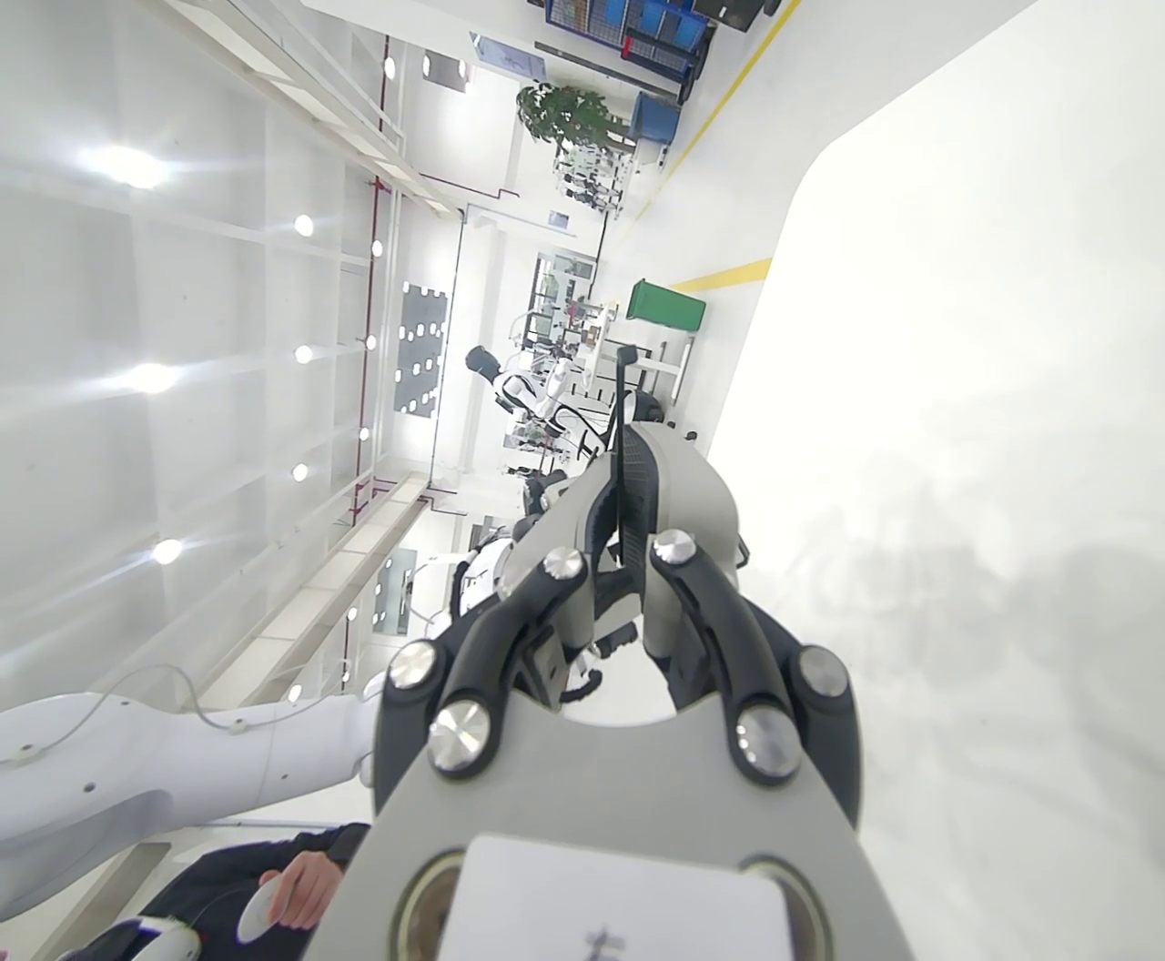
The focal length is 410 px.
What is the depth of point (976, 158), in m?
0.249
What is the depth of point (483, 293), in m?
6.355
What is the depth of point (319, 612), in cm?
495.3
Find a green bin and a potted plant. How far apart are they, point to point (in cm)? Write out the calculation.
Green bin: pixel (657, 305), depth ≈ 254.8 cm
Potted plant: pixel (560, 115), depth ≈ 453.8 cm
Difference in the image plane ≈ 297.4 cm
Depth difference = 453.8 - 254.8 = 199.0 cm
Distance = sqrt(difference in the image plane^2 + depth difference^2) = sqrt(297.4^2 + 199.0^2) = 357.8 cm
